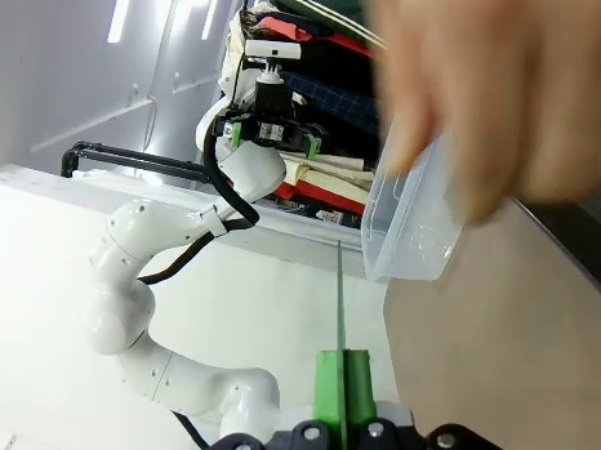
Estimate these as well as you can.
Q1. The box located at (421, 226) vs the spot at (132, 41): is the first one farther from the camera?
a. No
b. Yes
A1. a

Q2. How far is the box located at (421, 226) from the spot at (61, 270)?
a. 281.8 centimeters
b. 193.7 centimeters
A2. b

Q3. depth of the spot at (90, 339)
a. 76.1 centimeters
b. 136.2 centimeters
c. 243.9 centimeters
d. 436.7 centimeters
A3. a

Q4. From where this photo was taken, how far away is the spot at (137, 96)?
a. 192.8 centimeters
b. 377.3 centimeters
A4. b

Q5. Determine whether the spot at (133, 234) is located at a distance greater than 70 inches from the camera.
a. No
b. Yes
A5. a

